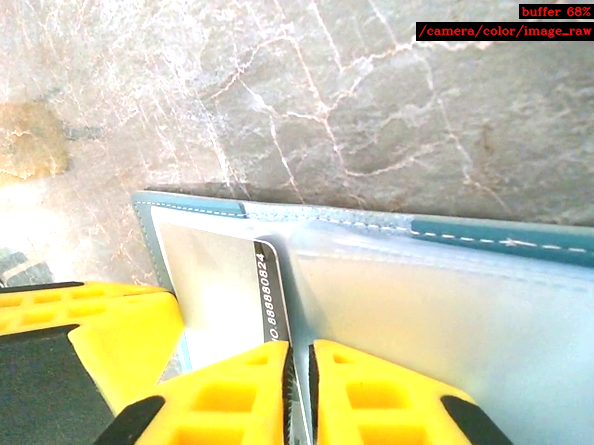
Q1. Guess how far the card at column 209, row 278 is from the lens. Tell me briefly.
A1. Somewhere near 0.11 metres.

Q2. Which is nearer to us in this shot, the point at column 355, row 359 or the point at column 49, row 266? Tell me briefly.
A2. Going with the point at column 355, row 359.

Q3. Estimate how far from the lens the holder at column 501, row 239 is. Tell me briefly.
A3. It's 0.06 metres away.

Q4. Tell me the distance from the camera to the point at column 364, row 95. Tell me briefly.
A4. 0.07 metres, roughly.

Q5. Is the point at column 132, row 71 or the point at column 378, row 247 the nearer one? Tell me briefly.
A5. The point at column 378, row 247 is nearer the lens.

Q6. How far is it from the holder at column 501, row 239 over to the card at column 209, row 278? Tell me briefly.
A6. The distance is about 0.08 metres.

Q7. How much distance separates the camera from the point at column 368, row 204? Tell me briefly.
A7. 0.08 metres.

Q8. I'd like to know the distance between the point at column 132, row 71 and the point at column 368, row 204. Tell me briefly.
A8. I'd say 0.08 metres.

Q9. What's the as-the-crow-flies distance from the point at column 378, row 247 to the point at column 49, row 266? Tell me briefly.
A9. Approximately 0.23 metres.

